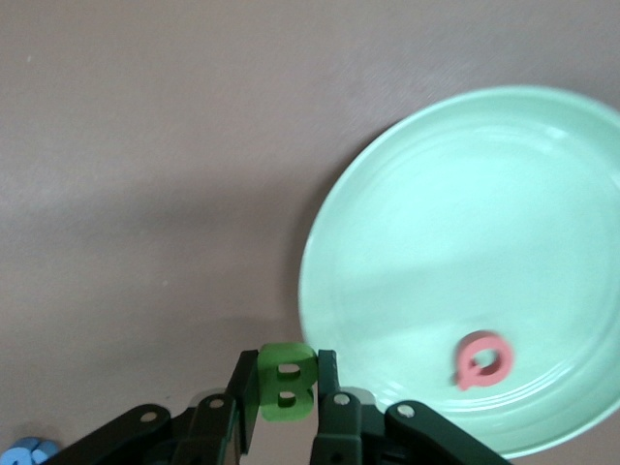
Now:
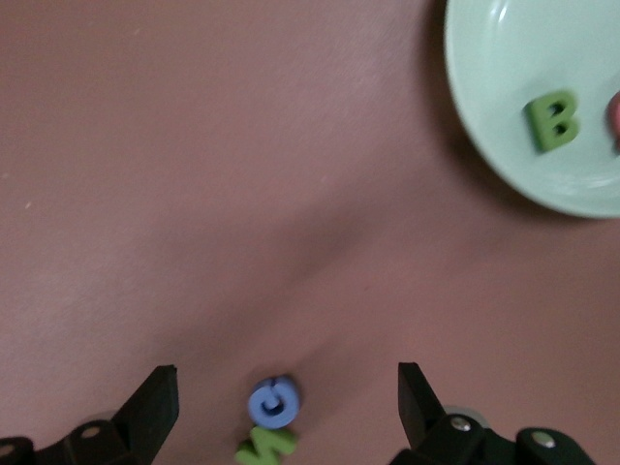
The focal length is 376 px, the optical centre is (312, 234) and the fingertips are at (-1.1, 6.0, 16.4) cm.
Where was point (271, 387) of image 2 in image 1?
[31, 452]
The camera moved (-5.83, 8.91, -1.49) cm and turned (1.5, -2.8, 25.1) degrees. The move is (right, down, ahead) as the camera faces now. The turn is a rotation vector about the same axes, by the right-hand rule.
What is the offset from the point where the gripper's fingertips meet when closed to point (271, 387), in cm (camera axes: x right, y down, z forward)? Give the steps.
In image 1: (31, 452)
Lens distortion: small
Corrected for the turn = (31, 452) rotated by (-1.5, 2.8, -25.1) degrees = (171, 553)
Disparity in y = 553 - 387 = 166 px
Pixels from centre = 553 - 234 = 319 px
Depth = (focal length * move down - pixels from centre * move ahead) / disparity = (376 * 8.91 - 319 * (-1.49)) / 166 = (3350.16 - (-475.31)) / 166 = 3825.47 / 166 = 23.0 cm
Right of the camera = (x - centre x) * depth / focal length = (271 - 312) * 23.0 / 376 = -2.5 cm
Down from the camera = (y - centre y) * depth / focal length = (387 - 234) * 23.0 / 376 = 9.4 cm
From the fingertips = (right, down, depth) - fingertips = (-2.5, 9.4, 23.0) - (-1.1, 6.0, 16.4) = (-1.4, 3.4, 6.6) cm
If I closed now, would that point be between the fingertips? no
